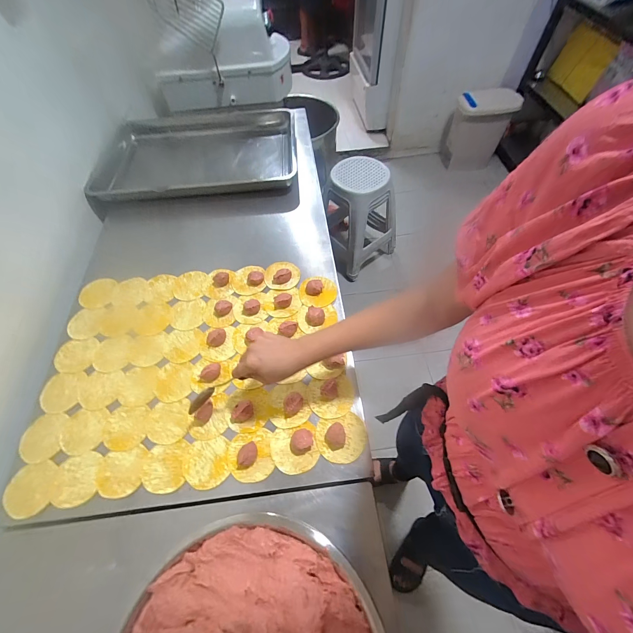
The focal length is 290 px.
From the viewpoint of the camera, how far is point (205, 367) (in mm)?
553

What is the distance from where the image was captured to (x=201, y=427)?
51.1cm

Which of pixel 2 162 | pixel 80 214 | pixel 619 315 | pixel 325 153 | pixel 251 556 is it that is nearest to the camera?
pixel 619 315

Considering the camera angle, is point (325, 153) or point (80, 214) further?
point (325, 153)

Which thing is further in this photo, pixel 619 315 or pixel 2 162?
pixel 2 162

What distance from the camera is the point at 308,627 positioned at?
280mm

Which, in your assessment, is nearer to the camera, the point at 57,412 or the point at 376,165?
the point at 57,412

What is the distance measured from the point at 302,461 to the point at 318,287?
342mm

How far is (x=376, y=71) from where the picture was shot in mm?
1714

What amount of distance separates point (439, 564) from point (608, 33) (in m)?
2.24

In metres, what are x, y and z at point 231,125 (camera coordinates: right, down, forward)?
(-0.293, -0.657, 0.999)

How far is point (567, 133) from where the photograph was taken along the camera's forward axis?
0.19m

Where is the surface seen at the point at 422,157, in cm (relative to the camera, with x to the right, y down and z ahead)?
(74.1, -111.6, 203.4)

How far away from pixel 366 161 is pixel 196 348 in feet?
3.83

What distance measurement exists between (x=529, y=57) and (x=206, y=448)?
89.66 inches

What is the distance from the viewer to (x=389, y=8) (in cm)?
141.8

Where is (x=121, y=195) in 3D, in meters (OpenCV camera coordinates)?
(-0.541, -0.336, 0.807)

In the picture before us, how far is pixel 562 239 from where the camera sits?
179mm

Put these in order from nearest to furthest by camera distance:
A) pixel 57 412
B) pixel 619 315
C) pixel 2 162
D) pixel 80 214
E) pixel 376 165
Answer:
pixel 619 315 < pixel 57 412 < pixel 2 162 < pixel 80 214 < pixel 376 165

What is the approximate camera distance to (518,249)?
0.21 meters

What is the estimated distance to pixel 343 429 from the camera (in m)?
0.48

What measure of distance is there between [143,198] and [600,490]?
1.01 m

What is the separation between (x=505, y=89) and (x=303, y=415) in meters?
2.09
